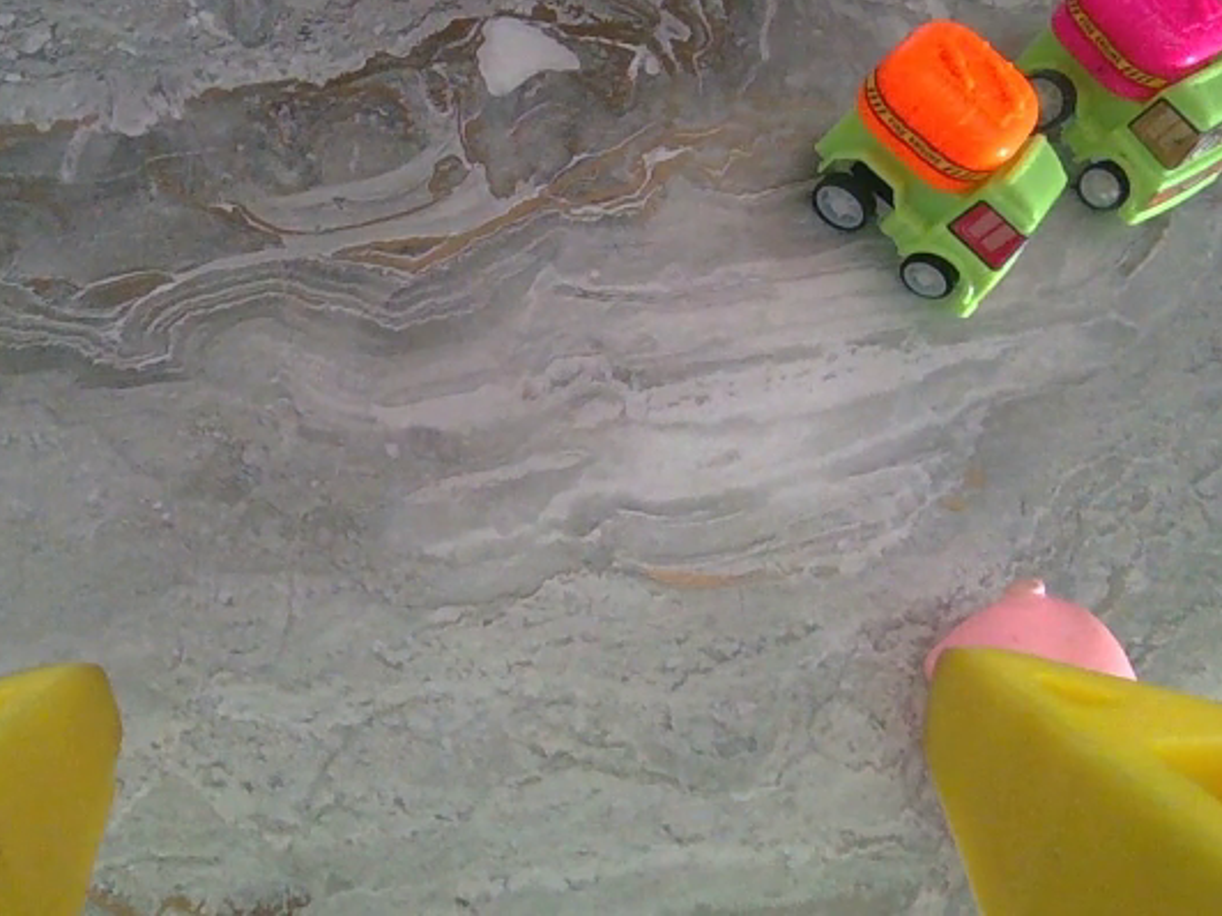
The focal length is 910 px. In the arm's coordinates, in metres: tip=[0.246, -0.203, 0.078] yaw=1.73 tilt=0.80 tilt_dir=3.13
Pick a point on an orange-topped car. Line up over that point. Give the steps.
Orange-topped car: pixel (937, 155)
Going straight down, the gripper lands at: (449, 696)
Offset right in the picture ≈ 0.086 m
Offset up in the picture ≈ 0.094 m
Picture right, in the arm's axes = (cos(yaw), sin(yaw)) = (cos(1.73), sin(1.73)) = (-0.159, 0.987)
Picture up, in the arm's axes = (-sin(yaw), cos(yaw)) = (-0.987, -0.159)
Move = offset right × picture right + offset up × picture up = 0.086 × (-0.159, 0.987) + 0.094 × (-0.987, -0.159) = (-0.106, 0.070) m
Goal = tip + move = (0.246, -0.203) + (-0.106, 0.070) = (0.140, -0.133) m
Length of the move = √((-0.106)² + 0.070²) = 0.127 m
Lined up to begin with (within 0.02 m)? 0.127 ≥ 0.02, so no
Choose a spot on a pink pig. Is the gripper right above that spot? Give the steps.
Pink pig: pixel (1029, 622)
Going straight down, the gripper lands at: (449, 696)
Offset right in the picture ≈ 0.095 m
Offset up in the picture ≈ 0.011 m
Picture right, in the arm's axes = (cos(yaw), sin(yaw)) = (cos(1.73), sin(1.73)) = (-0.159, 0.987)
Picture up, in the arm's axes = (-sin(yaw), cos(yaw)) = (-0.987, -0.159)
Move = offset right × picture right + offset up × picture up = 0.095 × (-0.159, 0.987) + 0.011 × (-0.987, -0.159) = (-0.026, 0.092) m
Goal = tip + move = (0.246, -0.203) + (-0.026, 0.092) = (0.220, -0.111) m
Length of the move = √((-0.026)² + 0.092²) = 0.096 m
Lined up (within 0.02 m)? 0.096 ≥ 0.02, so no
